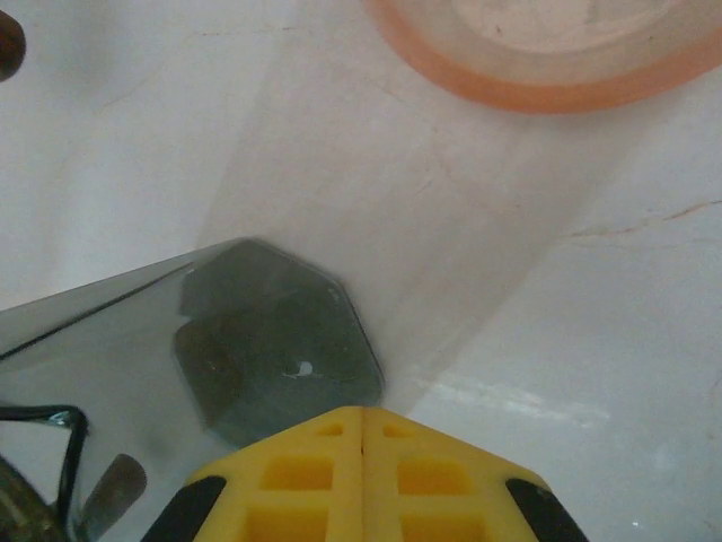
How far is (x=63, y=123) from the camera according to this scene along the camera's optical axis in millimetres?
177

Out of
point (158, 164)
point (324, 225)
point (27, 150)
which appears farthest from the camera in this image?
point (27, 150)

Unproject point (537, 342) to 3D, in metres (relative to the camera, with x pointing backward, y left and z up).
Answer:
(-0.121, -0.049, -0.020)

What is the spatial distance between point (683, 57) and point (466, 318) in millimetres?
79

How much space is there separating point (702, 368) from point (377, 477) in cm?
9.2

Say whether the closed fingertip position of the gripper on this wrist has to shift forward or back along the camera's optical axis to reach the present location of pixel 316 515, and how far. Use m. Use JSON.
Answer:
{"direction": "back", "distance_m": 0.036}

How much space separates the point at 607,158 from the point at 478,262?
1.58 inches

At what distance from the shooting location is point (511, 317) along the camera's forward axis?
0.403ft

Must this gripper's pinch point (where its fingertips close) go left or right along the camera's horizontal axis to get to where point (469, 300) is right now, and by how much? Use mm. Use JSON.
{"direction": "right", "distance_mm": 30}

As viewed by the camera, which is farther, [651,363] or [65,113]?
[65,113]

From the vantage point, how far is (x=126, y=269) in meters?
0.180

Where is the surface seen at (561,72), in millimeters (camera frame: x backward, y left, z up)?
(-105, -48, 47)

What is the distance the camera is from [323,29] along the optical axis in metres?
0.127

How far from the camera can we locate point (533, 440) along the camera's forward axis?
12.8 cm

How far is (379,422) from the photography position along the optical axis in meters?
0.082

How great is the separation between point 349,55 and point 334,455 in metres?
0.106

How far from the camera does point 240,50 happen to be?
0.139 m

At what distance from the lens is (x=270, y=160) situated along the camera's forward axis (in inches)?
5.62

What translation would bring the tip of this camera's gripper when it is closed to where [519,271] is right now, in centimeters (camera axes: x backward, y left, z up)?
(-2.6, -4.2, 3.3)

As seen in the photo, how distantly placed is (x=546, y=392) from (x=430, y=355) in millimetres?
34

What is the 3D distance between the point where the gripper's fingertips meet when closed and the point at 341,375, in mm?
48

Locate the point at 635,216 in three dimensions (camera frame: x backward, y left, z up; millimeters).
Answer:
(-106, -67, 13)

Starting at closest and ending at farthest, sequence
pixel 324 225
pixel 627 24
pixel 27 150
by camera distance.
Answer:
1. pixel 627 24
2. pixel 324 225
3. pixel 27 150

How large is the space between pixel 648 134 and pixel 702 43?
20 mm

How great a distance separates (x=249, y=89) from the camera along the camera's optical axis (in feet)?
0.460

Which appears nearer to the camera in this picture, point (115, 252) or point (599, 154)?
point (599, 154)

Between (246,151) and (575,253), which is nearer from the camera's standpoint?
(575,253)
